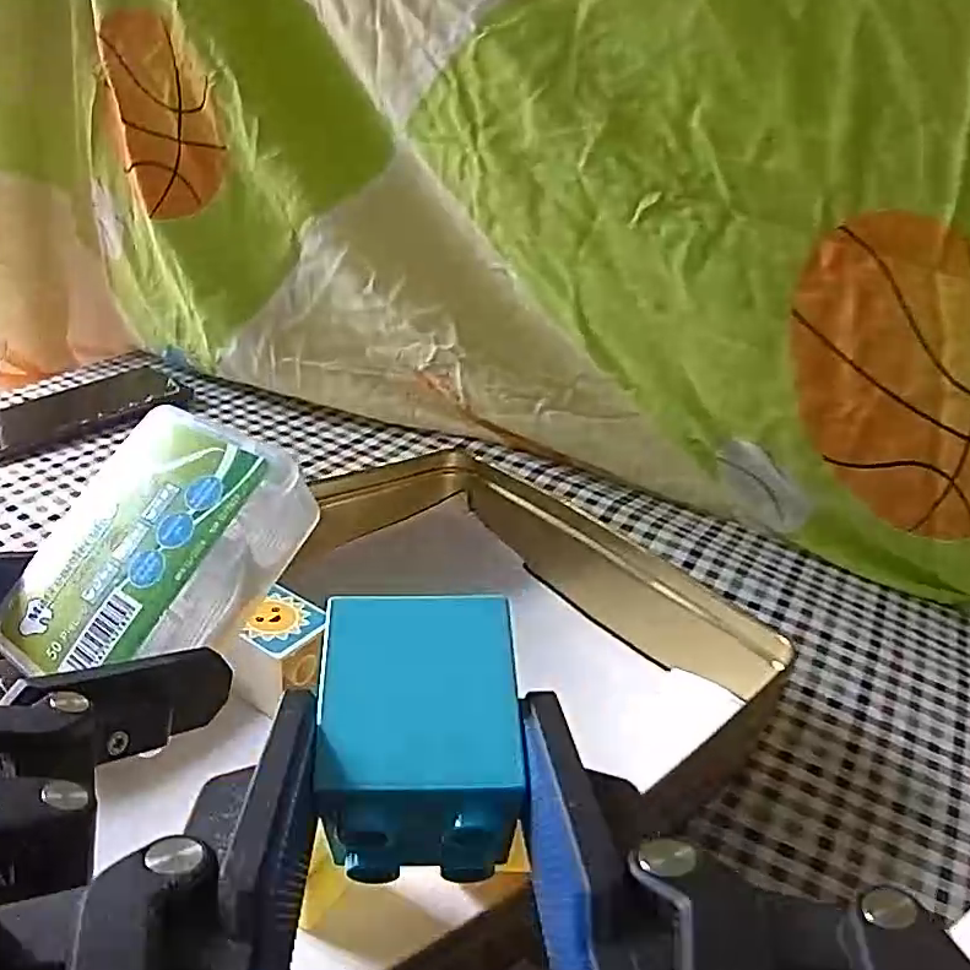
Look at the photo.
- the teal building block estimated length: 1.7 inches
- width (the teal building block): 1.2 inches
